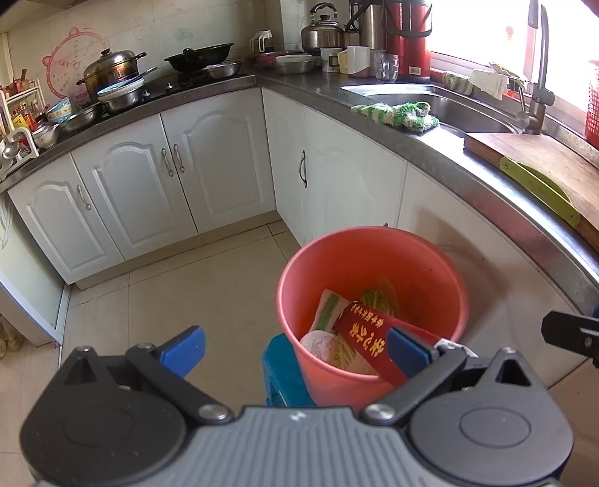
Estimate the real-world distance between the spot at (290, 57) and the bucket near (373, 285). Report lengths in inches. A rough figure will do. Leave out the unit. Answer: 31
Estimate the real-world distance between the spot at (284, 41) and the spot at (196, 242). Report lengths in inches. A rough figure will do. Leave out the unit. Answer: 39
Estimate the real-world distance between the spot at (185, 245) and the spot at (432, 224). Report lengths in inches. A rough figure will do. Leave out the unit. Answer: 43
